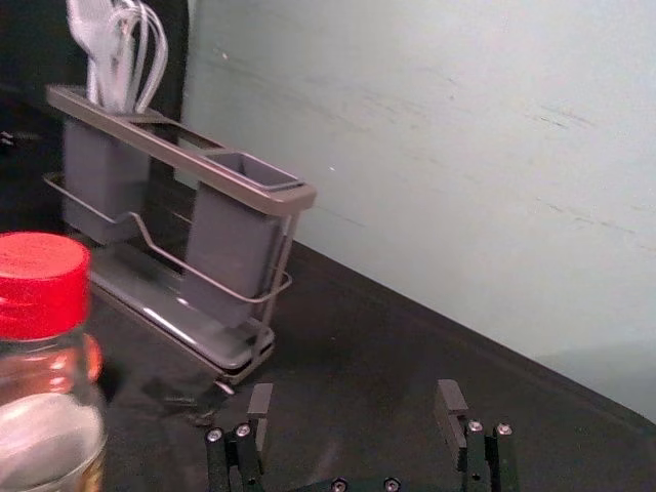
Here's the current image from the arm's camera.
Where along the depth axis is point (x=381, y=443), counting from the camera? 0.327 meters
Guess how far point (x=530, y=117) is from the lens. 0.683 meters
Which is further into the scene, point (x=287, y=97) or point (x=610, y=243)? point (x=287, y=97)
